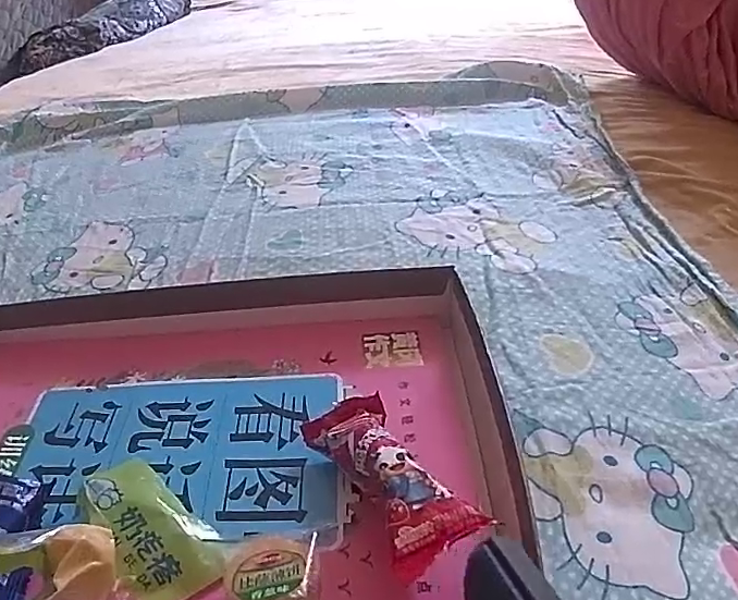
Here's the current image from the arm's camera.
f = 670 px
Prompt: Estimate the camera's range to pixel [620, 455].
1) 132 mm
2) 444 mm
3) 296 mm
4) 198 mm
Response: 3)

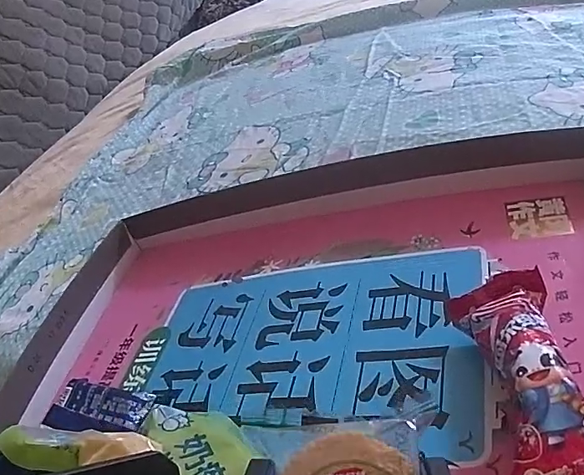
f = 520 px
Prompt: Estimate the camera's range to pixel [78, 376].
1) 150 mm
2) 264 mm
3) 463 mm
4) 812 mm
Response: 2)

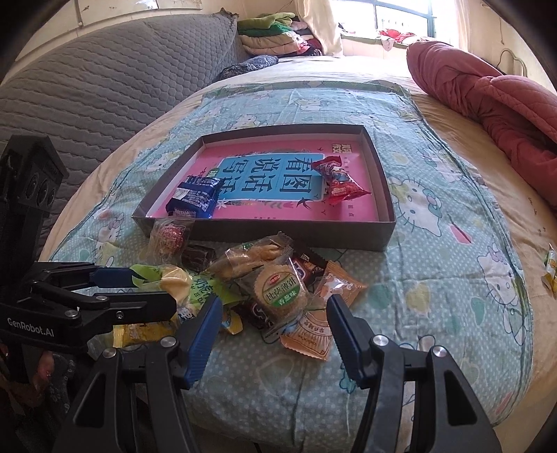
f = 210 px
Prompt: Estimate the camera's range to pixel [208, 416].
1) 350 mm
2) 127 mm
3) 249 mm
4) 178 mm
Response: 2)

